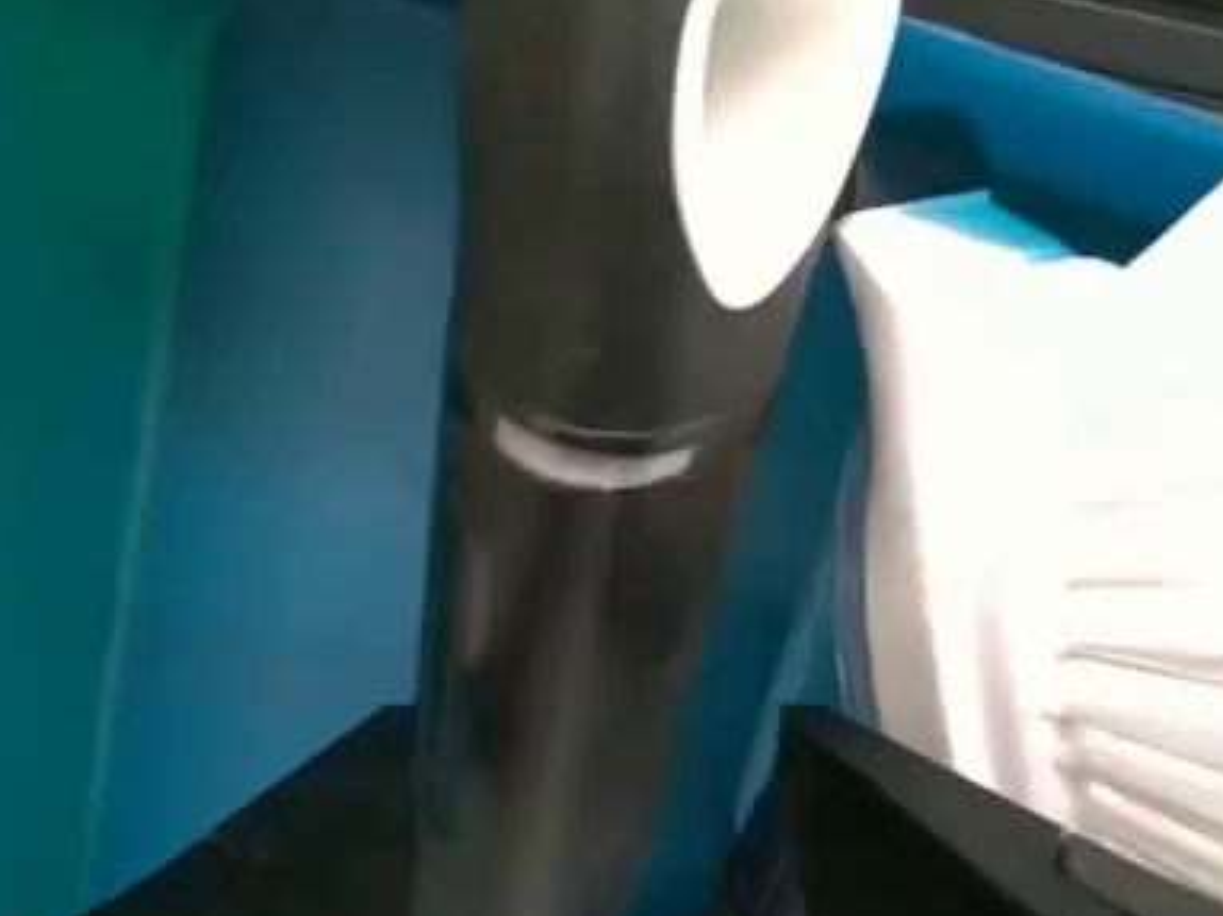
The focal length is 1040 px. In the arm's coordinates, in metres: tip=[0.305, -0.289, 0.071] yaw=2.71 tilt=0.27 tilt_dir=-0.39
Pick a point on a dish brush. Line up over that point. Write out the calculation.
Dish brush: pixel (595, 470)
Spot straight below the gripper: (609, 743)
Offset right in the image ≈ 0.000 m
Offset up in the image ≈ 0.033 m
Image right, in the arm's axes = (cos(yaw), sin(yaw)) = (cos(2.71), sin(2.71)) = (-0.908, 0.418)
Image up, in the arm's axes = (-sin(yaw), cos(yaw)) = (-0.418, -0.908)
Move = offset right × image right + offset up × image up = 0.000 × (-0.908, 0.418) + 0.033 × (-0.418, -0.908) = (-0.014, -0.030) m
New position = tip + move = (0.305, -0.289) + (-0.014, -0.030) = (0.291, -0.319) m
Length of the move = √((-0.014)² + (-0.030)²) = 0.033 m
Lined up to begin with (within 0.02 m)? 0.033 ≥ 0.02, so no
